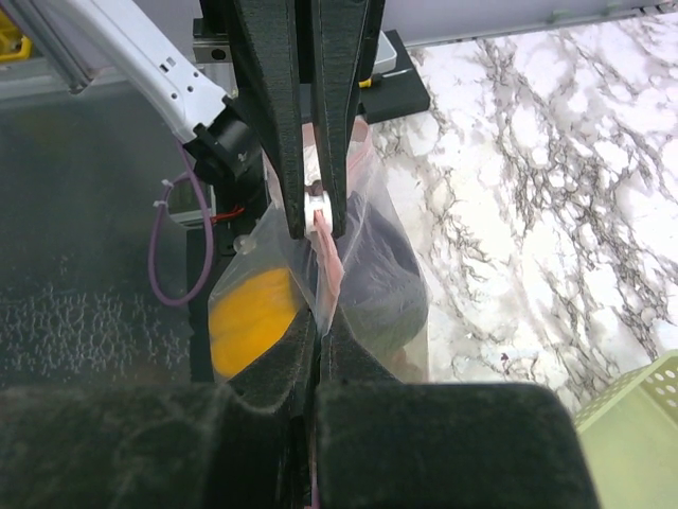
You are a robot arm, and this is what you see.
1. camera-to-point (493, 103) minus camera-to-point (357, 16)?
50.8 centimetres
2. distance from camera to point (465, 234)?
54.8 centimetres
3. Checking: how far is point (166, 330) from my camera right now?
50.7 centimetres
